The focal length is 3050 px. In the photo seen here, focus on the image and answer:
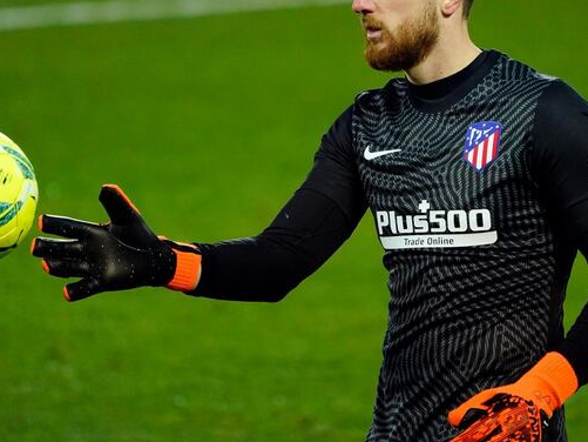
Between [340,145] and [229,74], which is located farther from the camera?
[229,74]

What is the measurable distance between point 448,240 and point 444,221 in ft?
0.21

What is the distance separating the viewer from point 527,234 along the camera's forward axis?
9900 millimetres

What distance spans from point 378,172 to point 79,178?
585 inches

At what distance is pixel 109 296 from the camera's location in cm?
2091

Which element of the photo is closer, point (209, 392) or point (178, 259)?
point (178, 259)

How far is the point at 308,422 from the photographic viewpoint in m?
16.8

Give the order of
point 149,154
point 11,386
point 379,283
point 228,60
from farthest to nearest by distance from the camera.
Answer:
1. point 228,60
2. point 149,154
3. point 379,283
4. point 11,386

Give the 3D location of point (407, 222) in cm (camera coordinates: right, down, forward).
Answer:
(38, 1, 1016)

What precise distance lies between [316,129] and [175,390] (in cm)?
1022

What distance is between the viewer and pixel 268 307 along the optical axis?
20.6m

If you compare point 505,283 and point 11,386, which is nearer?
point 505,283

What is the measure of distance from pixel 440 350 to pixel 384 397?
1.40ft

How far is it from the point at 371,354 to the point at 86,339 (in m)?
1.85

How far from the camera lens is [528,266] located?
9925mm

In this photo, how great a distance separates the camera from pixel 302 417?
55.6ft

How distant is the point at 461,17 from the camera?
10.4m

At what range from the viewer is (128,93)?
96.5 ft

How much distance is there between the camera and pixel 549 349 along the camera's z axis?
1005 cm

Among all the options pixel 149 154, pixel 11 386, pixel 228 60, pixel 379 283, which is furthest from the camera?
pixel 228 60

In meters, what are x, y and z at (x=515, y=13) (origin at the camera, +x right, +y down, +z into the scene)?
(2.46, -2.30, 33.76)

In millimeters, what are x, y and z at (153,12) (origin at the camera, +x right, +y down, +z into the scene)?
(-1592, -2355, 34429)

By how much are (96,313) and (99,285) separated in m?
10.6
